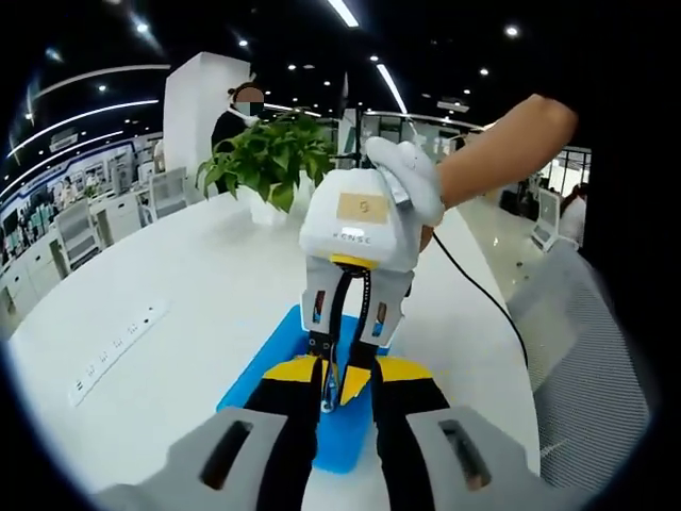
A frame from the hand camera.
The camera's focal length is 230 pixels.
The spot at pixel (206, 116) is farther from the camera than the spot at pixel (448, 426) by 219.0 centimeters.
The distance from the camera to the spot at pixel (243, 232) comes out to 59.5 centimeters.
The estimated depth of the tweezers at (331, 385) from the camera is 17.4 centimeters.
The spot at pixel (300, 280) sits 40.6 centimeters from the camera.
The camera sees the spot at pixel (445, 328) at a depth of 30.5 centimeters.
